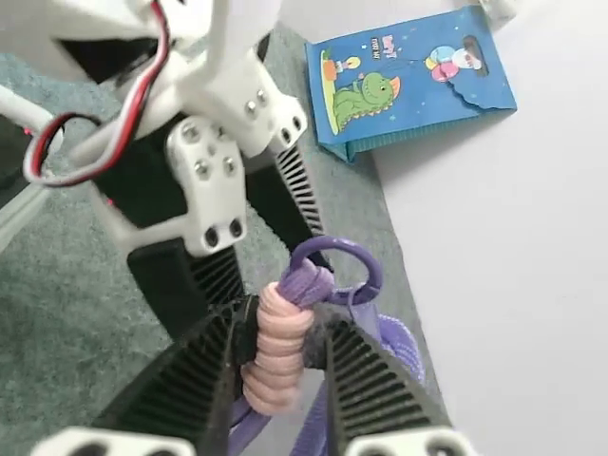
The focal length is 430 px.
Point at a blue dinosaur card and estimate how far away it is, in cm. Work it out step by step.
Pixel: (395, 83)
Edges: (313, 108), (496, 50)
Size in pixels = √((496 - 313)² + (108 - 50)²) = 192 px
Real size ≈ 26.8 cm
Distance from the camera = focal length × real size / size in pixels = 430 × 26.8 / 192 = 60.0 cm
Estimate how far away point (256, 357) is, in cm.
11.7
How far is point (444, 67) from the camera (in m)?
0.61
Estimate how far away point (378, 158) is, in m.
0.71
